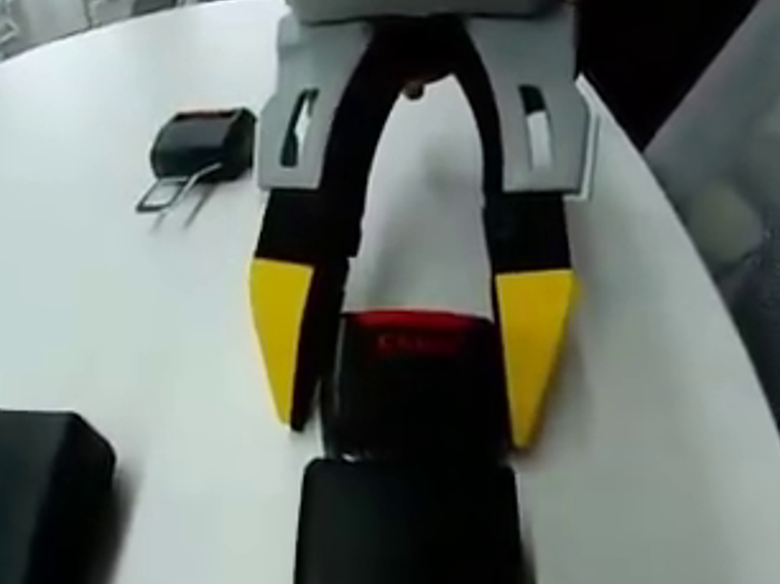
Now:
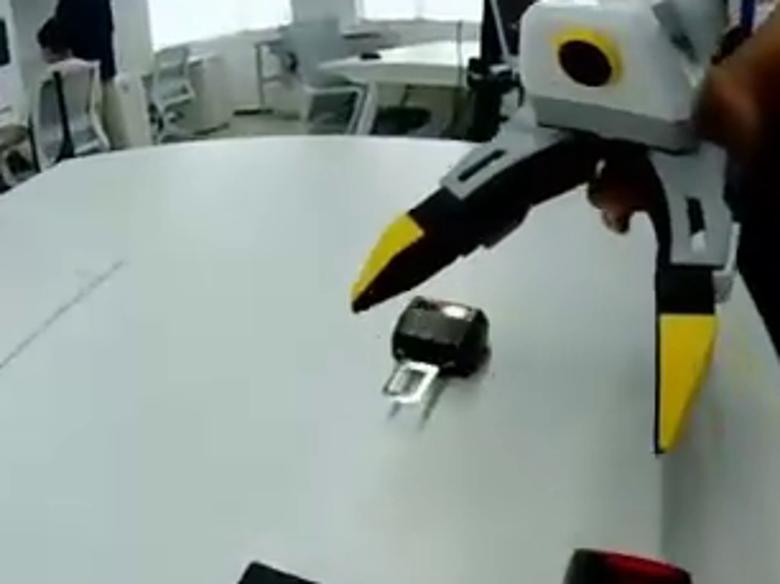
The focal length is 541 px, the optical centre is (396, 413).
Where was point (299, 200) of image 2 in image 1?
[89, 77]
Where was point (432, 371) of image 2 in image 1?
[193, 178]
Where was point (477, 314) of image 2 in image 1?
[242, 113]
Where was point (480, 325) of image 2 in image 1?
[245, 121]
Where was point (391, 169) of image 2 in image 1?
[187, 29]
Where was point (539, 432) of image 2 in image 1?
hidden
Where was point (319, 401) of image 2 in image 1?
[81, 241]
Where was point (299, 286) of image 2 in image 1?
[75, 147]
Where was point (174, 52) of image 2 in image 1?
out of view
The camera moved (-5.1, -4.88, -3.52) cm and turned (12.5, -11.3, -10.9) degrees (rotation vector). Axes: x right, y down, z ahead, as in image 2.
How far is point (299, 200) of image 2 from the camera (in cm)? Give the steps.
Same point in image 1: (89, 77)
Lens distortion: too large to triangulate
Depth ≈ 54.4 cm
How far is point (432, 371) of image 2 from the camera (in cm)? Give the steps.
Same point in image 1: (193, 178)
Lens distortion: too large to triangulate
Depth ≈ 30.4 cm
